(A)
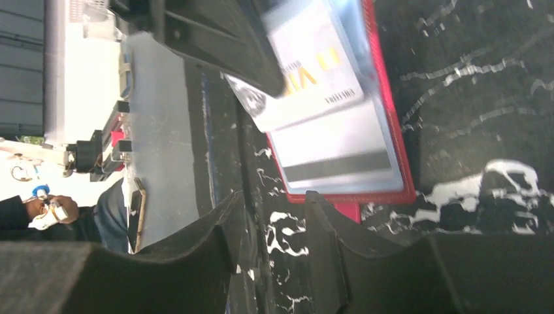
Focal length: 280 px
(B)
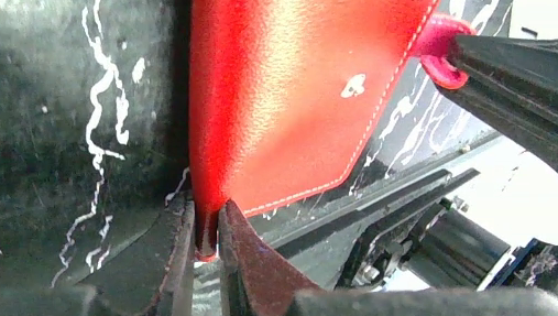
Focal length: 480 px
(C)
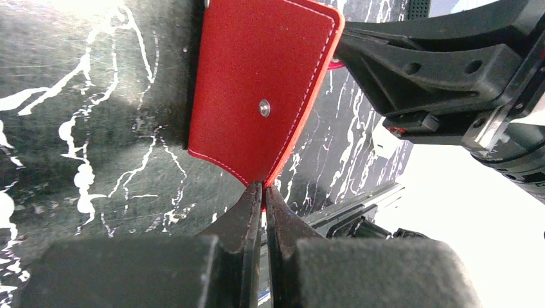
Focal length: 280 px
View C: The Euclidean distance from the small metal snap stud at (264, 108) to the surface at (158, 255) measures 11.3 cm.
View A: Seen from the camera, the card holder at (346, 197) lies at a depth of 19.4 cm.
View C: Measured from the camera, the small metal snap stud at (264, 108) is 13.9 cm away.
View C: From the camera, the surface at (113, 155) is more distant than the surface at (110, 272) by 11.8 cm.
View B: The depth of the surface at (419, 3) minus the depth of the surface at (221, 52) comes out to 3.0 cm.
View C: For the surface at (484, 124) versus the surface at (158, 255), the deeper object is the surface at (484, 124).
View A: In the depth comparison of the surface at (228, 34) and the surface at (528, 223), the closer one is the surface at (528, 223).
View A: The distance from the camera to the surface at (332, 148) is 18.5 cm.
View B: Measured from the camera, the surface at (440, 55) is 16.2 cm away.
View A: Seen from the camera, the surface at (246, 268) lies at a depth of 31.9 cm.
